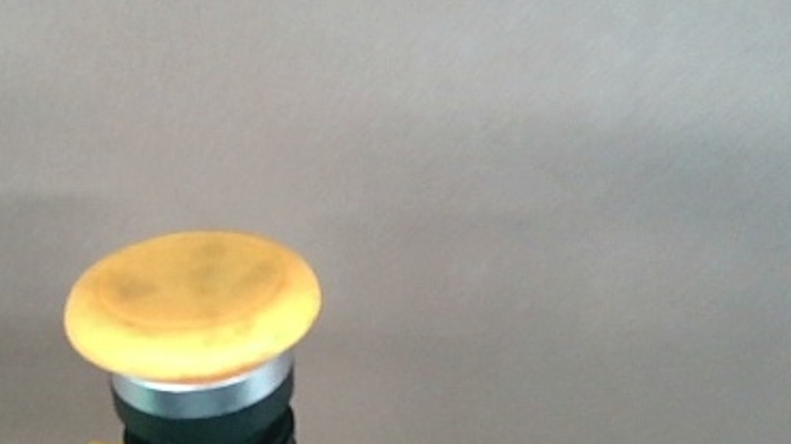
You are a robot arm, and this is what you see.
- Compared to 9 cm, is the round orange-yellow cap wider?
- Nope
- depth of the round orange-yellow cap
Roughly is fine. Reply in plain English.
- Looks like 12 cm.
